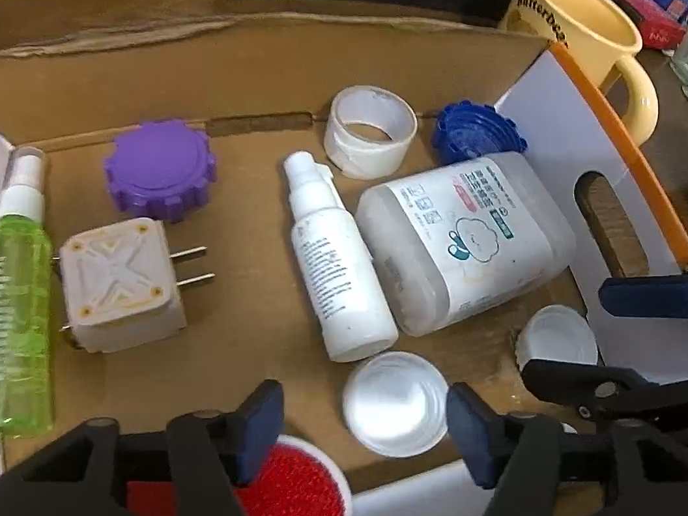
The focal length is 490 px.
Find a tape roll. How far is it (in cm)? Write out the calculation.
Pixel: (369, 130)
Opposite edges: (326, 122), (411, 146)
Apparent size = √((411 − 326)² + (146 − 122)²) = 88 px
Actual size ≈ 4.4 cm
Depth = focal length × actual size / apparent size = 490 × 4.4 / 88 = 24.5 cm
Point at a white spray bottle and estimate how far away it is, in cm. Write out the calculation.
Pixel: (333, 257)
Opposite edges: (298, 267), (364, 243)
Apparent size = √((364 − 298)² + (267 − 243)²) = 70 px
Actual size ≈ 2.9 cm
Depth = focal length × actual size / apparent size = 490 × 2.9 / 70 = 20.3 cm
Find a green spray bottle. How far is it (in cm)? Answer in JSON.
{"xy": [14, 296], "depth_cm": 15.0}
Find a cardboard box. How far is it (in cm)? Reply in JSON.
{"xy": [238, 54], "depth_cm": 21.0}
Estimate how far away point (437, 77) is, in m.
0.256
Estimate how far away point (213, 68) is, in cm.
21.2
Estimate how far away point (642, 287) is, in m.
0.180
